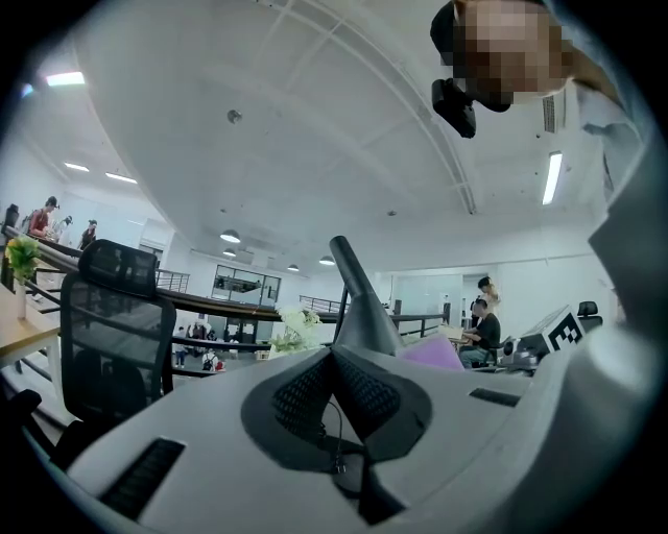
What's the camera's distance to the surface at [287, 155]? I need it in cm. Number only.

237.3

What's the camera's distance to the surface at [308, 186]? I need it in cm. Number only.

310.9

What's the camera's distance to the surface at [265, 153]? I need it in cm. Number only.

228.2

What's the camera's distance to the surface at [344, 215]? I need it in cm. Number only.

405.5

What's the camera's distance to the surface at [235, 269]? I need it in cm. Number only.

587.8

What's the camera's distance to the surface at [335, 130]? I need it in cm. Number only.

192.8

